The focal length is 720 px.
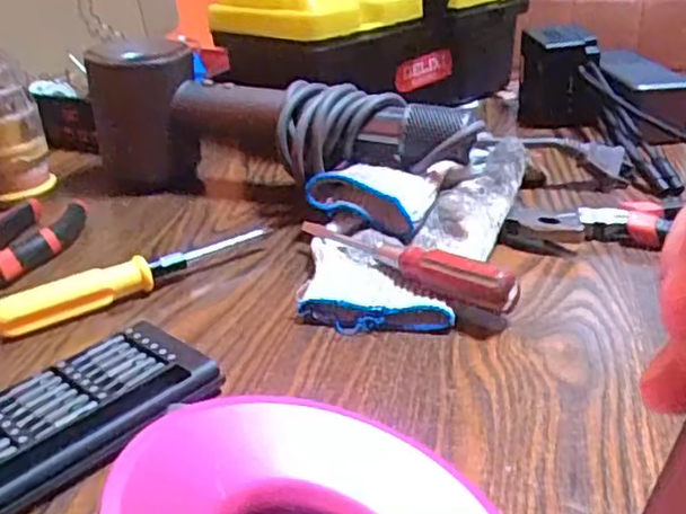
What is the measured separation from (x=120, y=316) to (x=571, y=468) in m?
0.239

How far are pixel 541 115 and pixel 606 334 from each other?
35.3 centimetres

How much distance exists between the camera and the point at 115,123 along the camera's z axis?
1.737ft

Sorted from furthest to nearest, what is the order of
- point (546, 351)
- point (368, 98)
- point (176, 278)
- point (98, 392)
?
point (368, 98), point (176, 278), point (546, 351), point (98, 392)

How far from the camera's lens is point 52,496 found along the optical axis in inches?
10.76

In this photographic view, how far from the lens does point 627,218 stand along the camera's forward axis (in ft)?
1.456

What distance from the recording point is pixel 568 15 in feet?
4.206

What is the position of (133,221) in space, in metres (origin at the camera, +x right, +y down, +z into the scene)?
(-0.142, -0.024, 0.491)

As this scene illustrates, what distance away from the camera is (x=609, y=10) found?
4.080ft

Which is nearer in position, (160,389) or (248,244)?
(160,389)

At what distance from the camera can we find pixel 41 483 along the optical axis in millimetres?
274

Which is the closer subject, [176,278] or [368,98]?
[176,278]

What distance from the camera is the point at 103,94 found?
1.687 feet

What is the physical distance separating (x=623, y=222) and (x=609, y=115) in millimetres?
151

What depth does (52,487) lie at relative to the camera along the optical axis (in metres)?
0.275

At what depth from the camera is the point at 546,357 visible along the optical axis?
34.4 cm

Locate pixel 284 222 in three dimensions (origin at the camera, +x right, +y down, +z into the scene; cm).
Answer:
(-3.9, -2.3, 48.5)

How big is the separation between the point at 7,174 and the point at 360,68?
29.5cm

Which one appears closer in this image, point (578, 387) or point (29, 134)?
point (578, 387)

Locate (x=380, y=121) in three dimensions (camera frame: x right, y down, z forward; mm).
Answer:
(25, -89, 473)

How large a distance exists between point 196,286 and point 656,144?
0.397m

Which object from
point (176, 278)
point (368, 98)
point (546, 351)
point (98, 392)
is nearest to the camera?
point (98, 392)

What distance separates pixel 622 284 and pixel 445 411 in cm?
15.5
